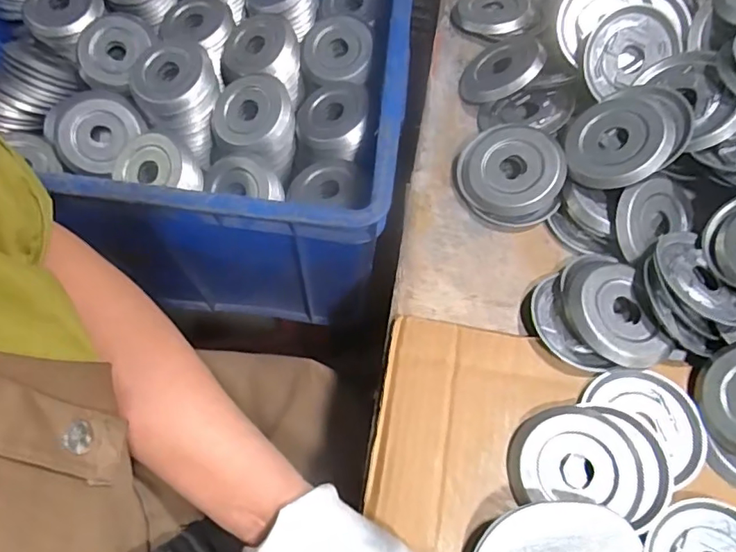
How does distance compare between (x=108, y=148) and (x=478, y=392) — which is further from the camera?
(x=108, y=148)

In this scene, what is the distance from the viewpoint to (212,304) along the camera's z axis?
0.682 metres

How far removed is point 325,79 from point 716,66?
369mm

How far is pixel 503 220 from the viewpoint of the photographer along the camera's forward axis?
1.555 ft

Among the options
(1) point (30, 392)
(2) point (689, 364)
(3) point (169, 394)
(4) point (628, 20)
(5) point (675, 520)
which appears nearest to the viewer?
(1) point (30, 392)

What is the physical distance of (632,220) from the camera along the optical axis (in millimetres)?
441

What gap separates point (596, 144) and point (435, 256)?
0.168 m

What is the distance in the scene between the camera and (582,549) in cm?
34.4

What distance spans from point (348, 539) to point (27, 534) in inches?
6.24

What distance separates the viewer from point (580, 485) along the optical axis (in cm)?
36.4

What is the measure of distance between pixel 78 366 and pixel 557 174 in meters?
0.383

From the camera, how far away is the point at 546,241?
18.54 inches

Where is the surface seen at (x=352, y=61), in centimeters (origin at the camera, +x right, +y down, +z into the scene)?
(-1.7, -23.5, 58.8)

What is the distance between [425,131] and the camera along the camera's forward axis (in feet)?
1.732

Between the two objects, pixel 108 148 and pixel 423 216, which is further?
pixel 108 148

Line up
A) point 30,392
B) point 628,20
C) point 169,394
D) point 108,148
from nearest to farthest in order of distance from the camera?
point 30,392 → point 169,394 → point 628,20 → point 108,148

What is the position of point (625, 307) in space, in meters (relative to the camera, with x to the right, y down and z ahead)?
(0.203, 0.025, 0.422)

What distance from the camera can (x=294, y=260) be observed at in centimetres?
53.1

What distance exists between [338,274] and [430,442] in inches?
8.70

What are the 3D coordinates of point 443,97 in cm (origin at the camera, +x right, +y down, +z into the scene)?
(7.8, -18.4, 55.2)

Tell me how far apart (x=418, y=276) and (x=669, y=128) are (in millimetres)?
236

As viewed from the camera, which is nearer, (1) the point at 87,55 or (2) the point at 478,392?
(2) the point at 478,392

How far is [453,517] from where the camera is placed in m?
0.365
